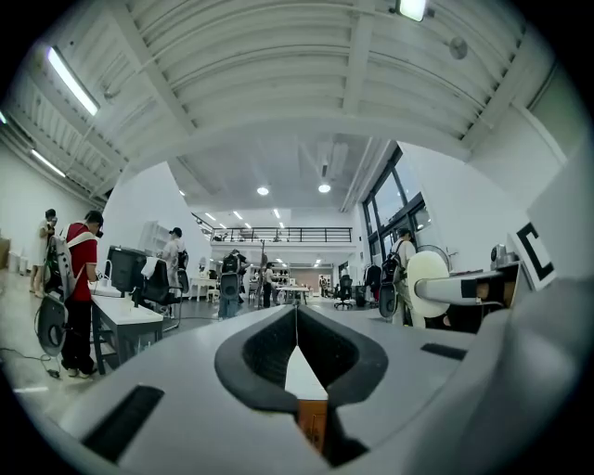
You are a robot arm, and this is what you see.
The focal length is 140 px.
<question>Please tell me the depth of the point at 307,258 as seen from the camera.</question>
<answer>743 cm</answer>
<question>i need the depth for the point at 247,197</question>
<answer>719 cm</answer>
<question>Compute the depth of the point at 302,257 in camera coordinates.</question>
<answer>742 cm</answer>
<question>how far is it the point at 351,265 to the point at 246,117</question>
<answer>676 cm</answer>
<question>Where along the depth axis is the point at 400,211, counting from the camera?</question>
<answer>348 cm</answer>
